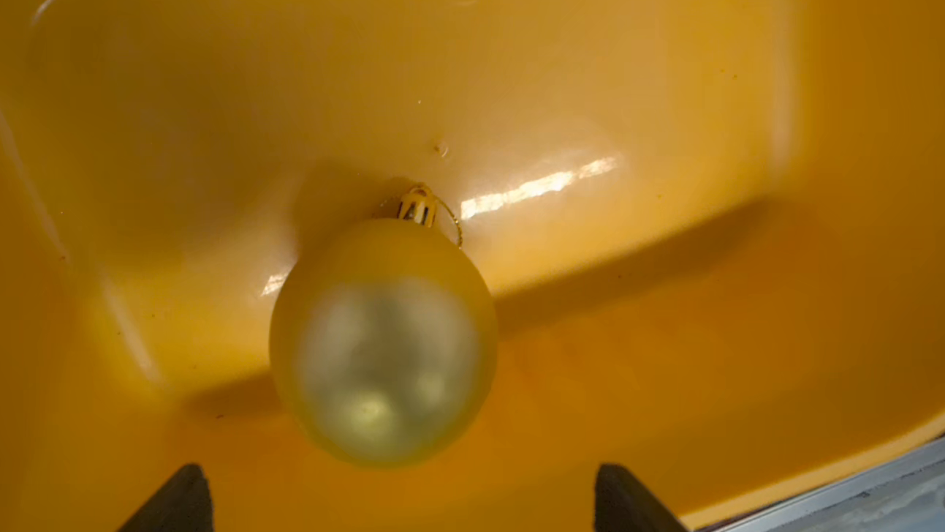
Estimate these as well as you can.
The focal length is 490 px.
The separation between the fingertips and the shiny gold ornament at (384, 328) measures 1.3 inches.
